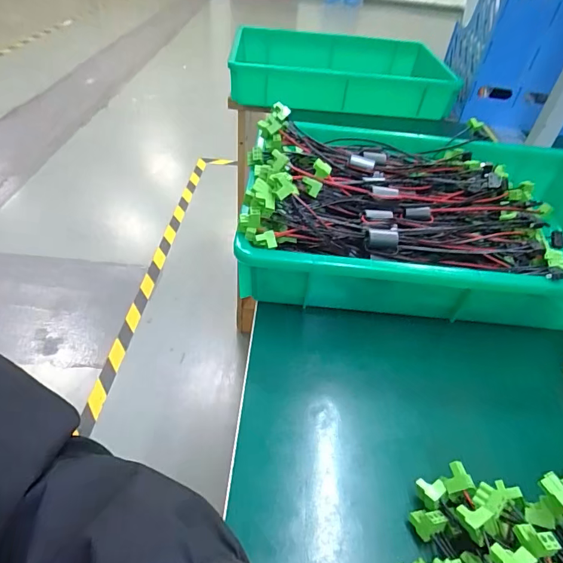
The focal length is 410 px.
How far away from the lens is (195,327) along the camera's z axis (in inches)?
57.33

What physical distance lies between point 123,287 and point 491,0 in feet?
4.620

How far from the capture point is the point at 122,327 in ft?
4.740

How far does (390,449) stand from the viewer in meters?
0.323

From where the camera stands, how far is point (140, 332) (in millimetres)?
1389

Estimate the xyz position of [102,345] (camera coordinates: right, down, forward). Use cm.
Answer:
(-60.9, 21.7, 138.8)

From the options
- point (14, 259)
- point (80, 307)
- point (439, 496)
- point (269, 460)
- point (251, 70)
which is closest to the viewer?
point (439, 496)

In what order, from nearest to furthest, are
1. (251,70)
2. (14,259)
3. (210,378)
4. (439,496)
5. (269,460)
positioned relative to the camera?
(439,496) < (269,460) < (251,70) < (210,378) < (14,259)

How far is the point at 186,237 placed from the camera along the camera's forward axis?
6.287 ft

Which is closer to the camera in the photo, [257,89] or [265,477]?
[265,477]

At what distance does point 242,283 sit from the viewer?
387mm

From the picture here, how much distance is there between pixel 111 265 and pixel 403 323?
1.505 meters

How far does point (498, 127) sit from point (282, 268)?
0.744 metres

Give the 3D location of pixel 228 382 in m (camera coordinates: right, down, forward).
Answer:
(-0.169, 0.321, 1.292)

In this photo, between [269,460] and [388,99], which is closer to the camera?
[269,460]

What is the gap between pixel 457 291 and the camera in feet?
1.240

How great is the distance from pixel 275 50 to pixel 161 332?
3.062ft

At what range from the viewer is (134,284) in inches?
62.73

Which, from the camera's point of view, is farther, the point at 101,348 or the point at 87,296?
the point at 87,296

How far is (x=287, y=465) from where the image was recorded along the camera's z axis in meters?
0.303

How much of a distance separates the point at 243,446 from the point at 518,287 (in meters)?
0.275

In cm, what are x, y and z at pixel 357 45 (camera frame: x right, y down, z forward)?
(19.3, -60.0, 103.5)

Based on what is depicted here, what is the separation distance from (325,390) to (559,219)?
16.42 inches
